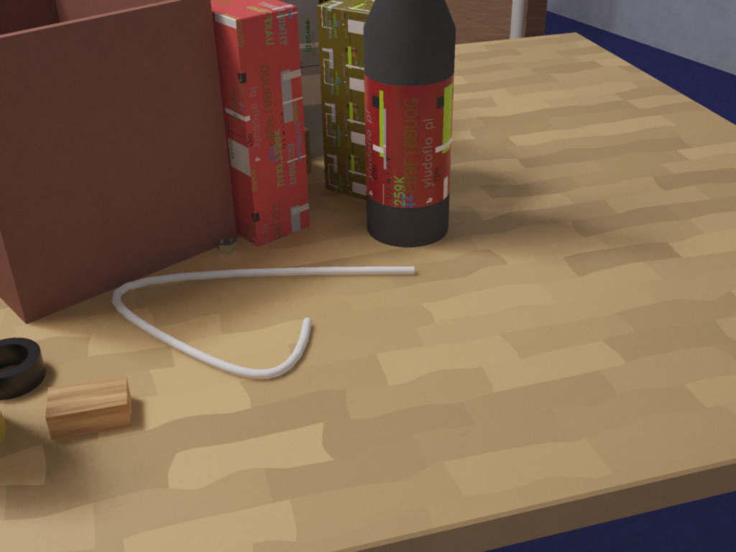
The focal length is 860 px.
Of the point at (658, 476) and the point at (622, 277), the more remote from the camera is the point at (622, 277).
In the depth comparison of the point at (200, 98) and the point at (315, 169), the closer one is the point at (200, 98).
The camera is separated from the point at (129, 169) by 68.2 cm.
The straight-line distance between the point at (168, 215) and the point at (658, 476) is 43.7 cm.
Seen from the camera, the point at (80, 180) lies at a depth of 65.8 cm.
